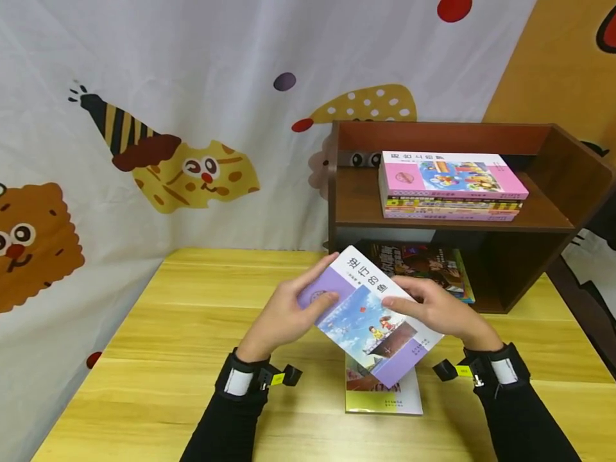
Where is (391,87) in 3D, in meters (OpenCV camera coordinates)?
(0.142, -0.270, 0.501)

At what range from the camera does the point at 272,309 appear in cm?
42.1

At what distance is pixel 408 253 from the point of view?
71.4 centimetres

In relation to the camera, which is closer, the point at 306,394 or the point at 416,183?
the point at 416,183

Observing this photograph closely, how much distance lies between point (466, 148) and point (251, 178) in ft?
1.447

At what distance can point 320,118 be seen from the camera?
1.819ft

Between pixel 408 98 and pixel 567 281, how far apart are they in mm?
612

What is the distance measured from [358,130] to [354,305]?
0.346 m

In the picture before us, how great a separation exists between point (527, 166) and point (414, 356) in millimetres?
482

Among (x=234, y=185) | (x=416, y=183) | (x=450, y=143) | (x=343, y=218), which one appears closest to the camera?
(x=416, y=183)

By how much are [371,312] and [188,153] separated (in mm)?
487

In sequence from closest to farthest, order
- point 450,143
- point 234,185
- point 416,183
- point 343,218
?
point 416,183 → point 343,218 → point 450,143 → point 234,185

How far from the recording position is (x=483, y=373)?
39.1cm

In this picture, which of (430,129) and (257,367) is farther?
(430,129)

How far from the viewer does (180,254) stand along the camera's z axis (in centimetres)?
83.6

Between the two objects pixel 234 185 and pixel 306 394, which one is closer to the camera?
pixel 306 394

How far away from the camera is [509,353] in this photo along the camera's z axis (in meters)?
0.379

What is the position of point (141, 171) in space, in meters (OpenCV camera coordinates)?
(-0.342, -0.135, 0.647)

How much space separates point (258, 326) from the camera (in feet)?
1.380

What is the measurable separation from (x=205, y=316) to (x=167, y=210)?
0.935ft

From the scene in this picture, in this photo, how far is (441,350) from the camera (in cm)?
60.9

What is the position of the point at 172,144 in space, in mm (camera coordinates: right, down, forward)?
(-250, -178, 578)

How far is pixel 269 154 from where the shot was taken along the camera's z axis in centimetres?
60.9
